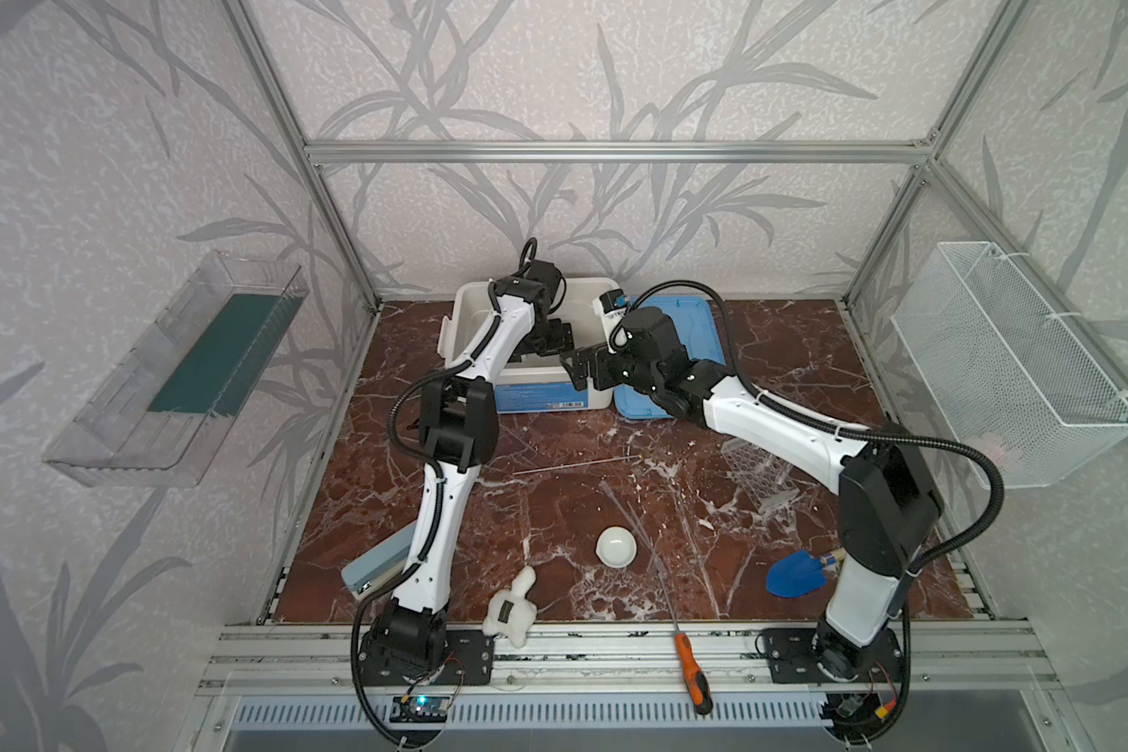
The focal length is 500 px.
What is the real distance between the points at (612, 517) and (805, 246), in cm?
76.2
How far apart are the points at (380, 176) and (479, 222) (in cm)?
21.6
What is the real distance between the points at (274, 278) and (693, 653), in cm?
93.3
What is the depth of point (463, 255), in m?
1.185
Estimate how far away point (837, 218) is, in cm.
111.7
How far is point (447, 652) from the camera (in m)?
0.752
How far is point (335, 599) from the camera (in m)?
0.808
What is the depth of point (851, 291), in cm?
125.2
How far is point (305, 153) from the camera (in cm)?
94.8
